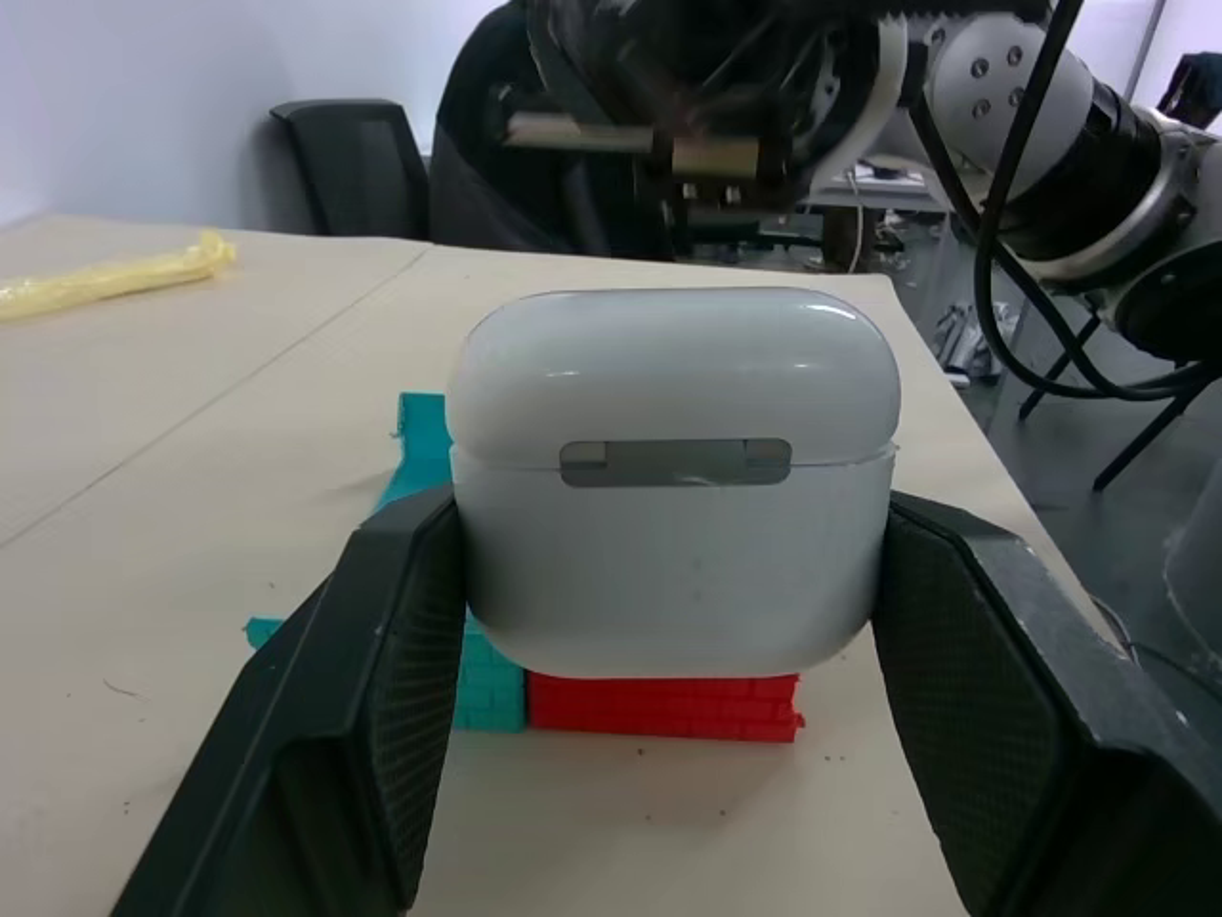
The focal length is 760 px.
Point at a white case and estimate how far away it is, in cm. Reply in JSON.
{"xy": [646, 558], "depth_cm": 8.6}
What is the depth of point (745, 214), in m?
0.185
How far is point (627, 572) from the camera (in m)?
0.086
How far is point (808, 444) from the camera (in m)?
0.082
